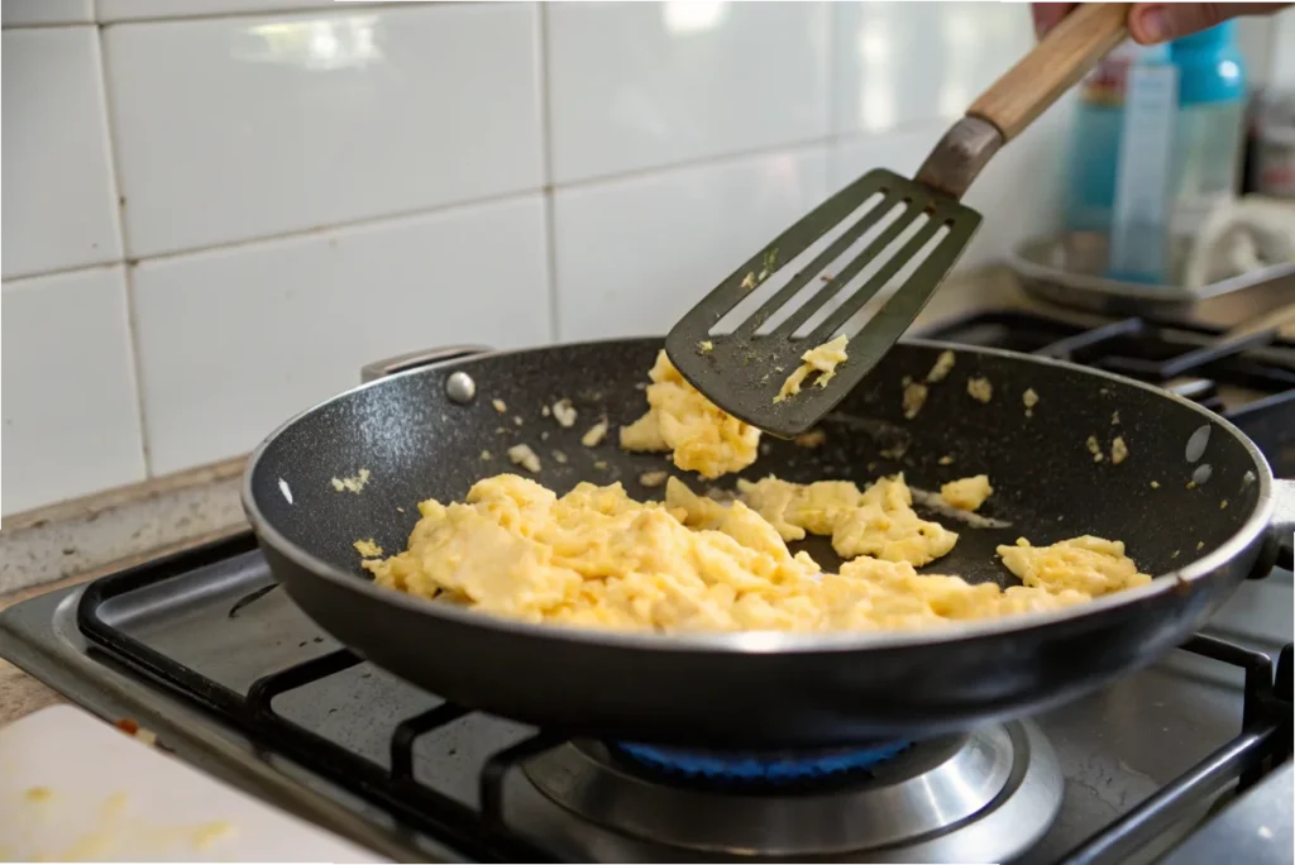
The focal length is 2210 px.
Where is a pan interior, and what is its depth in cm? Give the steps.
Location: (856, 448)
Opposite edges: (266, 448), (1260, 464)
Size in pixels = √((1260 − 266)² + (464 − 448)²) = 994 px
Physical size ≈ 31.8 cm
Distance = focal length × physical size / size in pixels = 2210 × 31.8 / 994 = 70.7 cm
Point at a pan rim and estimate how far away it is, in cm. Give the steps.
Location: (768, 640)
Opposite edges: (263, 539), (1265, 524)
Size in pixels = √((1265 − 263)² + (539 − 524)²) = 1002 px
Physical size ≈ 23.3 cm
Distance = focal length × physical size / size in pixels = 2210 × 23.3 / 1002 = 51.4 cm
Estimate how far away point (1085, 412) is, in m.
0.71
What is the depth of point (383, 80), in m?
0.75
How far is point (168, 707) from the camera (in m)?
0.60
